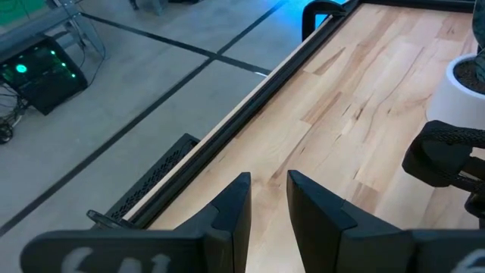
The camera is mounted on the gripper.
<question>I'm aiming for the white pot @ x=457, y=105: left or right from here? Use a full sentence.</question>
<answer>Horizontally, the white pot is offset from the gripper to the right.</answer>
